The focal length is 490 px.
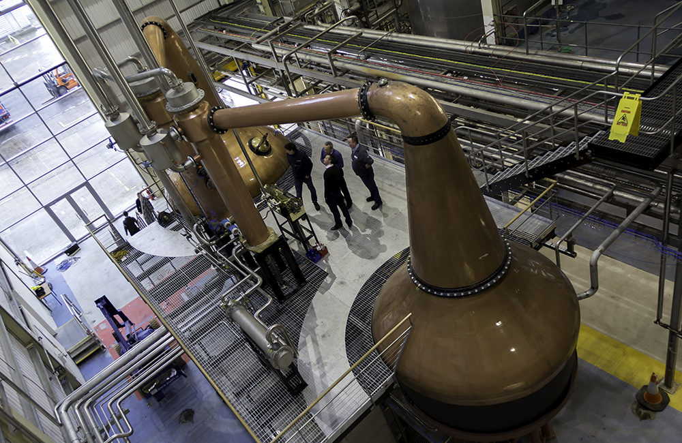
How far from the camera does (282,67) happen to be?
37.6 feet

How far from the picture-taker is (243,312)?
6.67m

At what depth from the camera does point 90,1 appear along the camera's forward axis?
47.9ft

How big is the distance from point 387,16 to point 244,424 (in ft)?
42.2

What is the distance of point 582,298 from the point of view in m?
6.50

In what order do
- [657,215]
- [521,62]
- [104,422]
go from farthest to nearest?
[104,422]
[521,62]
[657,215]

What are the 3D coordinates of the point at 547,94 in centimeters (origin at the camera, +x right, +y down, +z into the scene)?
(313, -193, 743)

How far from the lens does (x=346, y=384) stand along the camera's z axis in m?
6.48

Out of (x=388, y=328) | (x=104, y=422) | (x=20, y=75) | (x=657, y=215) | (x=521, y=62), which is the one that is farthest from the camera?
(x=20, y=75)

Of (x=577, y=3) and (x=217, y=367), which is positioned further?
(x=577, y=3)

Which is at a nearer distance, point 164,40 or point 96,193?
point 164,40

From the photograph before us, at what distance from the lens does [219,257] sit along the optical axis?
8141mm

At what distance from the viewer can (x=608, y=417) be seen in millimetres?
7242

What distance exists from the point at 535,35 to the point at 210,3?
1085cm

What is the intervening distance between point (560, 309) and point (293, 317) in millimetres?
4051

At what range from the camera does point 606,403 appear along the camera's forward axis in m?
7.40

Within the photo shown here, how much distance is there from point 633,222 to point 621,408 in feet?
9.16

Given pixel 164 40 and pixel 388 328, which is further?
pixel 164 40

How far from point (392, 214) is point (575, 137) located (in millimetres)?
3745

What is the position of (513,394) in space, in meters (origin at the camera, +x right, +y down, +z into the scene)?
(1.74, 1.75, 4.96)

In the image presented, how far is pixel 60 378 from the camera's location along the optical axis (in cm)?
1035

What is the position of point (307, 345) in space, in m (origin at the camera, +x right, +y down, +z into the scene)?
(-0.49, 1.83, 7.24)

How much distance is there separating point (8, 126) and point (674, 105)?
56.1 feet
